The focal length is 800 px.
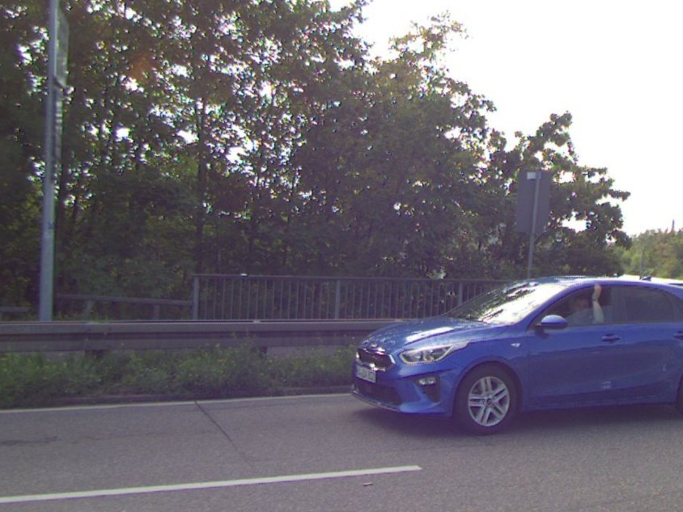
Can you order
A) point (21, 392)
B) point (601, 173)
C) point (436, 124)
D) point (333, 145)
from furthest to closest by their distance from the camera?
1. point (601, 173)
2. point (436, 124)
3. point (333, 145)
4. point (21, 392)

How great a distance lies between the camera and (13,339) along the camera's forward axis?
9.06m

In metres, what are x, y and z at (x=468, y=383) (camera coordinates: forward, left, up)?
(7.19, -1.17, -1.12)

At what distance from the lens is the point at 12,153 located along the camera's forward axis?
40.2 ft

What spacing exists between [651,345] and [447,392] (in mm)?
2364

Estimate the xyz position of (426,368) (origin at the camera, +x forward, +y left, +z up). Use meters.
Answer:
(7.27, -0.79, -0.99)

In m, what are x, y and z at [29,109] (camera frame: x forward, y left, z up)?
(14.17, 5.34, 2.42)

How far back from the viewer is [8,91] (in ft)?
42.8

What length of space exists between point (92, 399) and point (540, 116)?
14.1 metres

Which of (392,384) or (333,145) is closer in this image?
(392,384)

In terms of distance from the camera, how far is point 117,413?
794cm

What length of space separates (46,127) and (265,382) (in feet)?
16.5

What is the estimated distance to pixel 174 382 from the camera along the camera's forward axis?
9.21 m

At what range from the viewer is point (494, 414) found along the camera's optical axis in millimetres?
7265

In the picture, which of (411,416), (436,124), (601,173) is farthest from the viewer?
(601,173)

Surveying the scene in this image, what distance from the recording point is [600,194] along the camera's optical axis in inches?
737

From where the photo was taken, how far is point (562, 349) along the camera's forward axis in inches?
294

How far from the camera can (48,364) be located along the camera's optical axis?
8.97 m

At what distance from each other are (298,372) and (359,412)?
1886mm

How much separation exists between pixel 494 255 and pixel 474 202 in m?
3.24

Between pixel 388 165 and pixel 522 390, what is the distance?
7478 millimetres

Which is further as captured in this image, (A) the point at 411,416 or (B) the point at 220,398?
(B) the point at 220,398

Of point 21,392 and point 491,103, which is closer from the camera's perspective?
point 21,392
